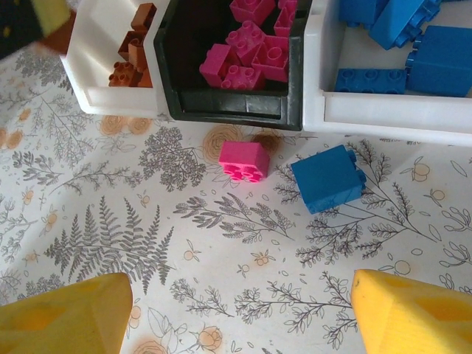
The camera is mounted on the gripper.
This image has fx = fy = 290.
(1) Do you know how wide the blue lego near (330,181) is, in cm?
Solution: ~3.9 centimeters.
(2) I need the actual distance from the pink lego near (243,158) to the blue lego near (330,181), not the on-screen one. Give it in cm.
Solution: ~6.5 centimeters.
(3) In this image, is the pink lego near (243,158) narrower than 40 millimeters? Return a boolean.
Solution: True
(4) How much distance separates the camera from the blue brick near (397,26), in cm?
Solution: ~19.0 centimeters.
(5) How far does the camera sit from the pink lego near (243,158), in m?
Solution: ~0.218 meters.
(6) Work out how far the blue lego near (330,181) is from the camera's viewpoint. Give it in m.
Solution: ~0.190 meters.
